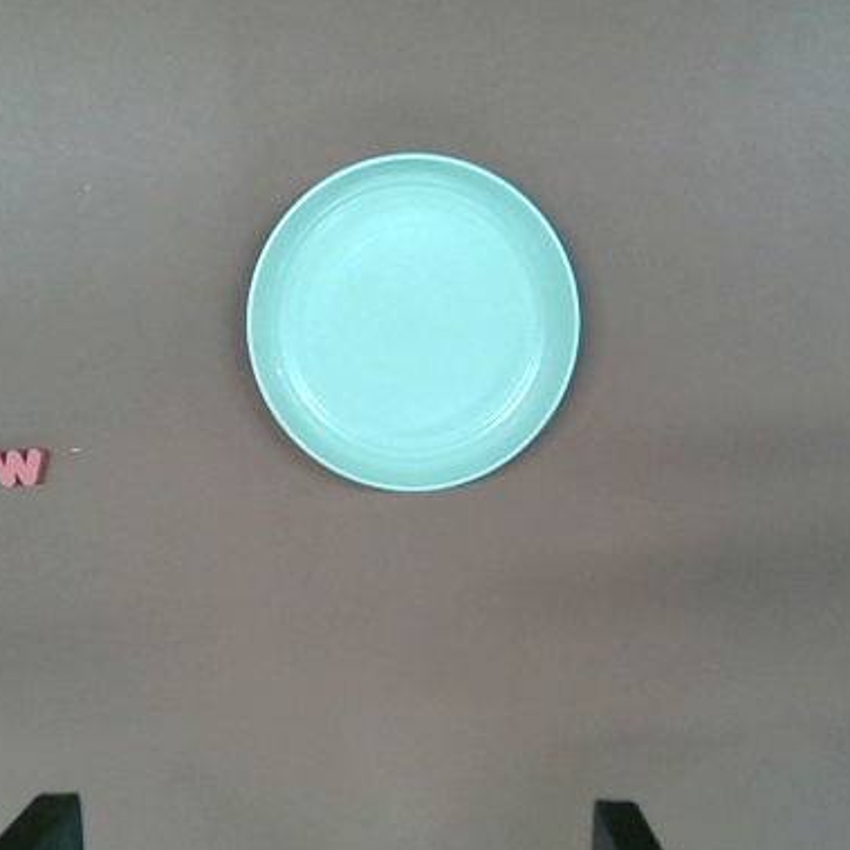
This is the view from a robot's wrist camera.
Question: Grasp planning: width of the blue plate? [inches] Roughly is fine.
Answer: around 8 in

